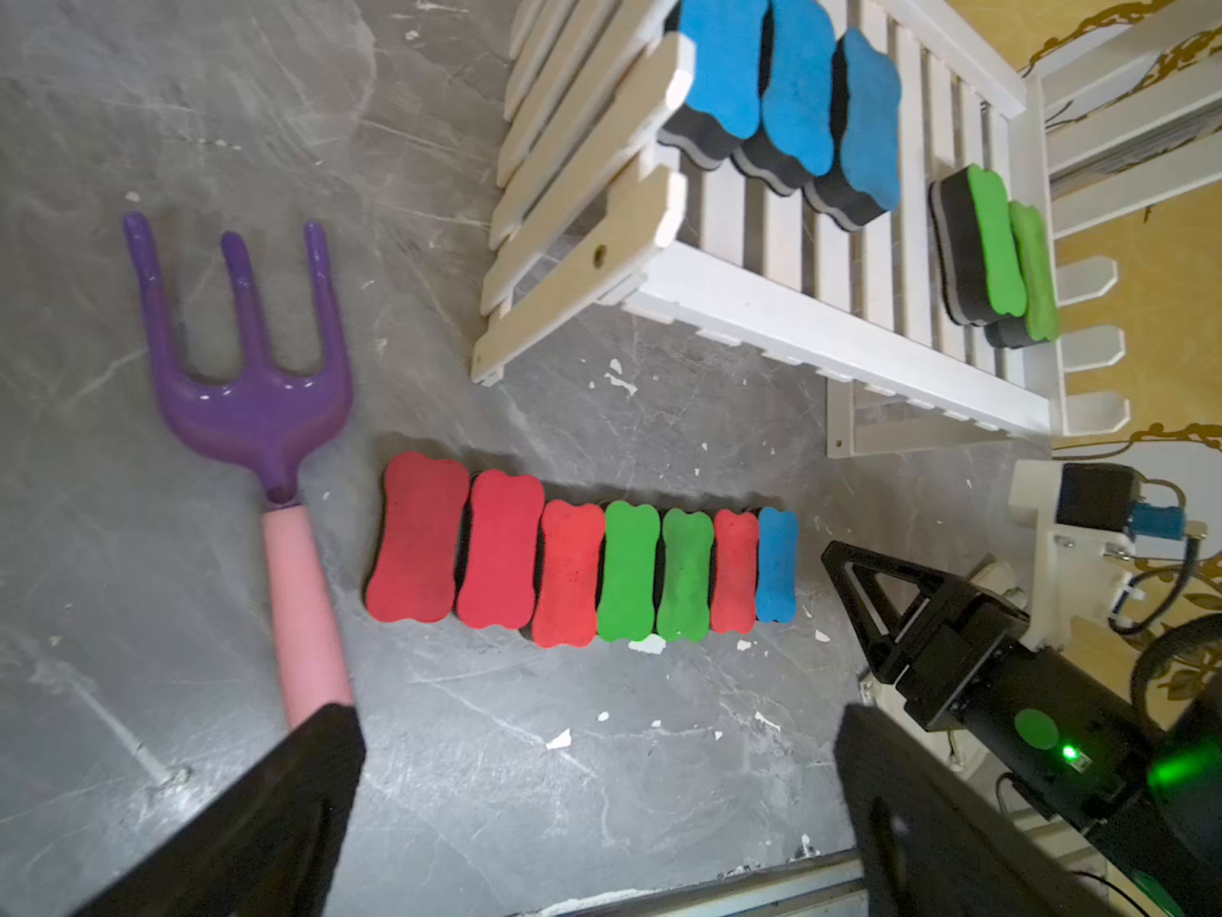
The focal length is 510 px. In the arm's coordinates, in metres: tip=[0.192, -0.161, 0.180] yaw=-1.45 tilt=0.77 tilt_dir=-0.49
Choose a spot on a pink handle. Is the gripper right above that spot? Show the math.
Pink handle: at (305, 625)
Going straight down, the gripper lands at: (421, 607)
Error right in the picture ~ -0.046 m
Error up in the picture ~ -0.004 m
Picture right, in the arm's axes = (cos(yaw), sin(yaw)) = (cos(-1.45), sin(-1.45)) = (0.121, -0.993)
Picture up, in the arm's axes = (-sin(yaw), cos(yaw)) = (0.993, 0.121)
Move = error right * picture right + error up * picture up = -0.046 * (0.121, -0.993) + (-0.004) * (0.993, 0.121) = (-0.010, 0.045) m
Target = tip + move = (0.192, -0.161) + (-0.010, 0.045) = (0.182, -0.116) m
Length of the move = sqrt((-0.010)**2 + 0.045**2) = 0.046 m
Lined up (within 0.02 m)? 0.046 >= 0.02, so no
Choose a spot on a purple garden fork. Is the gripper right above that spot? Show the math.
Purple garden fork: at (254, 422)
Going straight down, the gripper lands at: (421, 607)
Error right in the picture ~ -0.069 m
Error up in the picture ~ 0.076 m
Picture right, in the arm's axes = (cos(yaw), sin(yaw)) = (cos(-1.45), sin(-1.45)) = (0.121, -0.993)
Picture up, in the arm's axes = (-sin(yaw), cos(yaw)) = (0.993, 0.121)
Move = error right * picture right + error up * picture up = -0.069 * (0.121, -0.993) + 0.076 * (0.993, 0.121) = (0.067, 0.078) m
Target = tip + move = (0.192, -0.161) + (0.067, 0.078) = (0.259, -0.083) m
Length of the move = sqrt(0.067**2 + 0.078**2) = 0.103 m
Lined up (within 0.02 m)? 0.103 >= 0.02, so no
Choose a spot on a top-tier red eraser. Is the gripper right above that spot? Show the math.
Top-tier red eraser: at (565, 622)
Going straight down, the gripper lands at: (421, 607)
Error right in the picture ~ 0.072 m
Error up in the picture ~ -0.012 m
Picture right, in the arm's axes = (cos(yaw), sin(yaw)) = (cos(-1.45), sin(-1.45)) = (0.121, -0.993)
Picture up, in the arm's axes = (-sin(yaw), cos(yaw)) = (0.993, 0.121)
Move = error right * picture right + error up * picture up = 0.072 * (0.121, -0.993) + (-0.012) * (0.993, 0.121) = (-0.003, -0.073) m
Target = tip + move = (0.192, -0.161) + (-0.003, -0.073) = (0.189, -0.234) m
Length of the move = sqrt((-0.003)**2 + (-0.073)**2) = 0.073 m
Lined up (within 0.02 m)? 0.073 >= 0.02, so no
